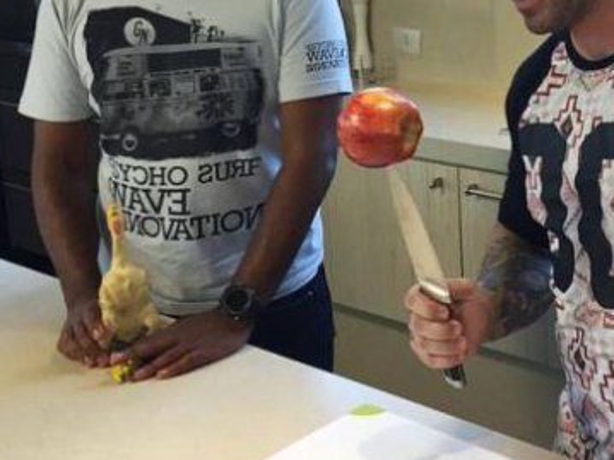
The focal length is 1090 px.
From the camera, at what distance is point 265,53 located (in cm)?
156

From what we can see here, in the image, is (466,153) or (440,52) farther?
(440,52)

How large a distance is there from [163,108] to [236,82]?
112mm

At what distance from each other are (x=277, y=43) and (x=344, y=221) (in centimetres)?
124

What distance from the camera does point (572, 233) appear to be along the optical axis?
118 cm

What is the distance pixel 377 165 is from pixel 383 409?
304mm

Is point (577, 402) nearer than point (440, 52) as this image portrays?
Yes

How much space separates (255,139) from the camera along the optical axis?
159 cm

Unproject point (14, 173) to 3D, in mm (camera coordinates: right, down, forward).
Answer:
(-1066, -208, 4075)

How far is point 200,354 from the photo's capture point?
4.65 feet

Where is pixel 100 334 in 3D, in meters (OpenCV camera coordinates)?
(-0.27, 0.13, 1.44)

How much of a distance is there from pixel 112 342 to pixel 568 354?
1.93 ft

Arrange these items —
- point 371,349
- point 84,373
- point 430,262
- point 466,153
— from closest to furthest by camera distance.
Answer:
point 430,262 → point 84,373 → point 466,153 → point 371,349

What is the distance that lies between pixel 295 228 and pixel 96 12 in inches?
17.0

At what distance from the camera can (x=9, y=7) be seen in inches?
149

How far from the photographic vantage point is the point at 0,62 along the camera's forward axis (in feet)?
12.9

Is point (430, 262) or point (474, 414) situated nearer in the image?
point (430, 262)

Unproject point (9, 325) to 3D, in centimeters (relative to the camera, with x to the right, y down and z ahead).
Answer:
(-42, 14, 160)

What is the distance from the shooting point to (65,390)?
1.39 metres

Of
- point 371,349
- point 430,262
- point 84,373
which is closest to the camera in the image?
point 430,262

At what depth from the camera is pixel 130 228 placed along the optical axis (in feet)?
5.41

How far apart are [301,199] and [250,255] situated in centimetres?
11

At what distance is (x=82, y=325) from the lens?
4.84 ft
